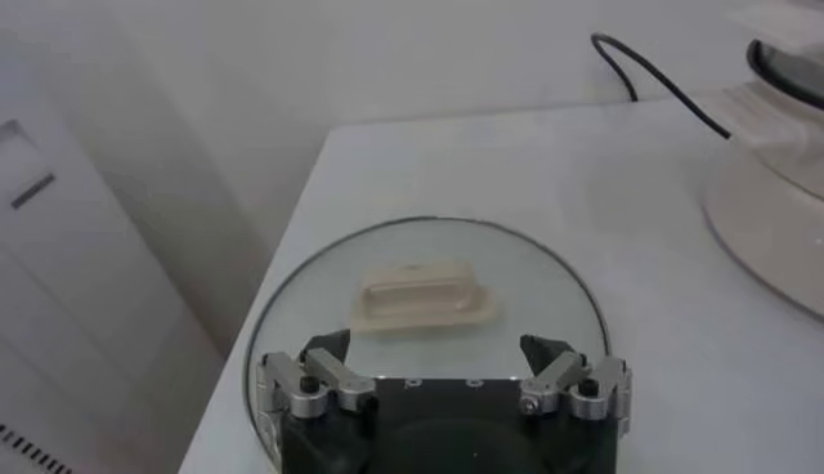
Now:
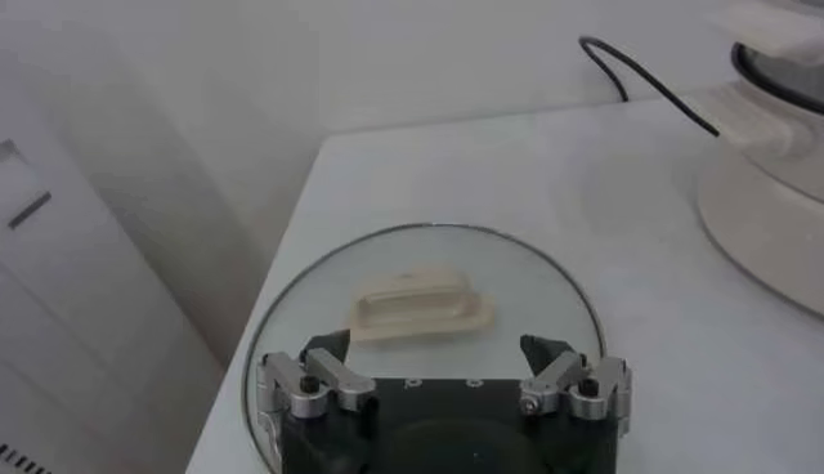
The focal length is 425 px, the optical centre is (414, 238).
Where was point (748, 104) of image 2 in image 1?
[763, 105]
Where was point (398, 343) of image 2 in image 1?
[401, 335]
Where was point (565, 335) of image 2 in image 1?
[567, 333]
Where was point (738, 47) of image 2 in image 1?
[755, 45]
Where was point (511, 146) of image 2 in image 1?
[519, 142]
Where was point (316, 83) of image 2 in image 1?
[323, 73]
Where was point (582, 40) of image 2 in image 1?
[594, 37]
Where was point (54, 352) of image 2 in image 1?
[55, 335]
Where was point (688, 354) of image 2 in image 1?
[693, 355]
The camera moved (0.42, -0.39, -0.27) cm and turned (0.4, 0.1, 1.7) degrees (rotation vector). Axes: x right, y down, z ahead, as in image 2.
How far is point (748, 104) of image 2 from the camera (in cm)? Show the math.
Match in image 1: (763, 105)
Lens distortion: small
Without the rotation = (763, 105) rotated by (-0.4, -0.1, -1.7) degrees = (757, 98)
Parallax in x = 757 - 748 = 9 px, too small to triangulate
Estimated depth ≈ 30.6 cm
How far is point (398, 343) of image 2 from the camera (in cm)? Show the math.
Match in image 1: (401, 335)
Lens distortion: small
Without the rotation = (401, 335) rotated by (-0.4, -0.1, -1.7) degrees = (403, 338)
Parallax in x = 403 - 398 = 5 px, too small to triangulate
Estimated depth ≈ 33.3 cm
